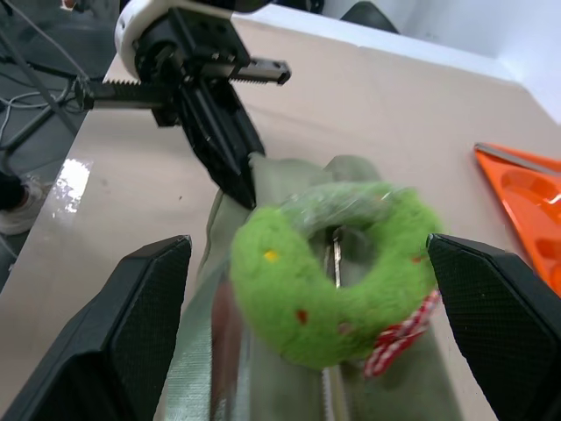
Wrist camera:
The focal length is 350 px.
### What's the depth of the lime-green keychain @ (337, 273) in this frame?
0.123 m.

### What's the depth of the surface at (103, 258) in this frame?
0.264 m.

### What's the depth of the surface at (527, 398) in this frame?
0.063 m.

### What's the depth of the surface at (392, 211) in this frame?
0.122 m.

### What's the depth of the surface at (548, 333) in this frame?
0.060 m.

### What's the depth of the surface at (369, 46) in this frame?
0.683 m.

